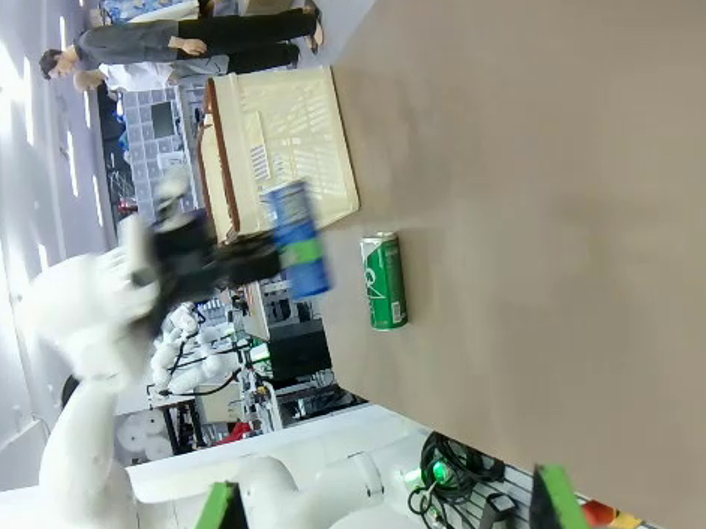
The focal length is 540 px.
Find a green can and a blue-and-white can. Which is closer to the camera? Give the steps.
Green can: pixel (384, 280), depth: about 72.3 cm
Blue-and-white can: pixel (299, 240), depth: about 58.2 cm
Depths: 58.2 < 72.3
Answer: blue-and-white can
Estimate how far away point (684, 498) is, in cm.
32.1
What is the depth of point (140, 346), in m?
0.62
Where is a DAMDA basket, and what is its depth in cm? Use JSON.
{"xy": [279, 155], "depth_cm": 79.4}
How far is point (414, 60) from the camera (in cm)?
57.1
